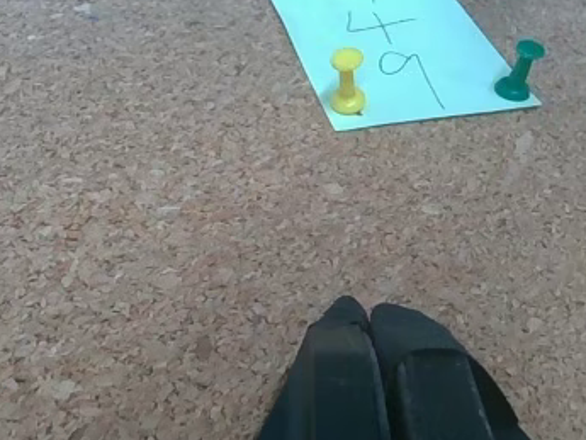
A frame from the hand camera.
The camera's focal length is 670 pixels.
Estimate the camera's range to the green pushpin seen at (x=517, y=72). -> about 6.1 in
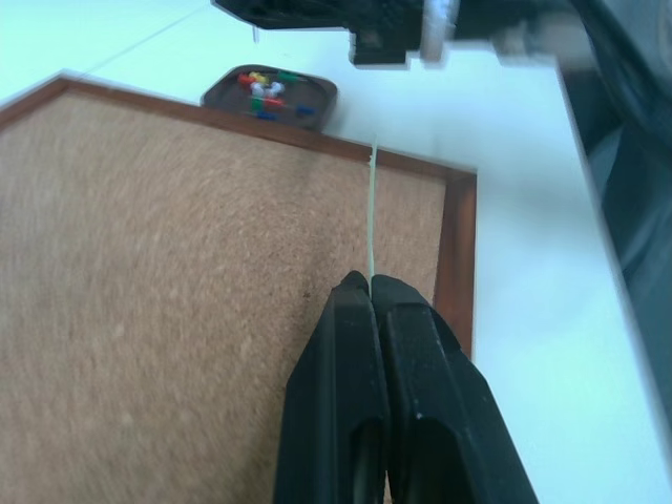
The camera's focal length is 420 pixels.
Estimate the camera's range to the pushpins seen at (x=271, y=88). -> about 12.6 in
